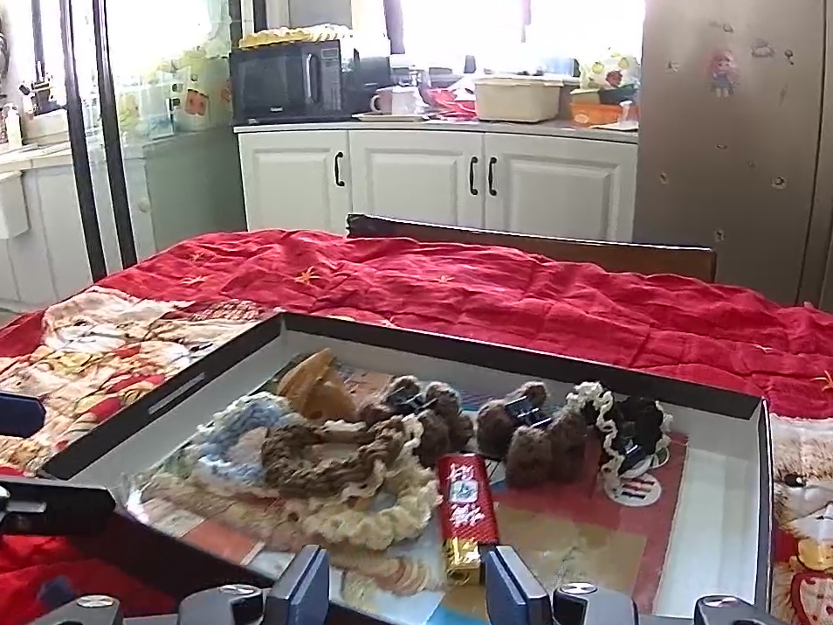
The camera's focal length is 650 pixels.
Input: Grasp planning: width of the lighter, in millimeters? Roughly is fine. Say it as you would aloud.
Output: twenty-five millimetres
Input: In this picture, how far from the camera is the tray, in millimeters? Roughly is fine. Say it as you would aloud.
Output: two hundred sixty-eight millimetres
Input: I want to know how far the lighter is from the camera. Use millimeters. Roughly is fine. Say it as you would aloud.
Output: two hundred eighty-eight millimetres
